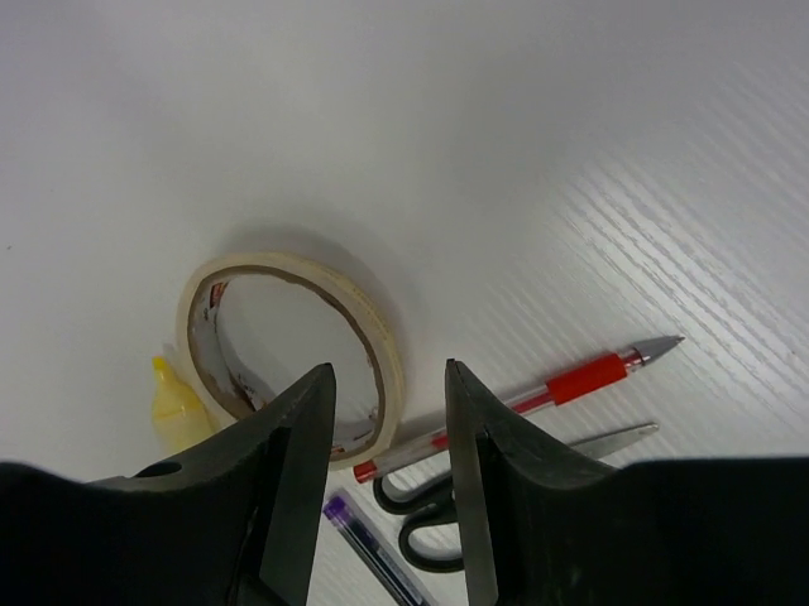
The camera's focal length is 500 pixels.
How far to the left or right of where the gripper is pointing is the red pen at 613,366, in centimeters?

Roughly 8.5 cm right for the red pen at 613,366.

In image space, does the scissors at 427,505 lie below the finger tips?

Yes.

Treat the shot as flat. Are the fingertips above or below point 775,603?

The fingertips appear above point 775,603 in the shot.

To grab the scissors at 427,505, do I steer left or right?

Right, judging by the image.

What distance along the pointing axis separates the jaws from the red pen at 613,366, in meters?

0.023 m.

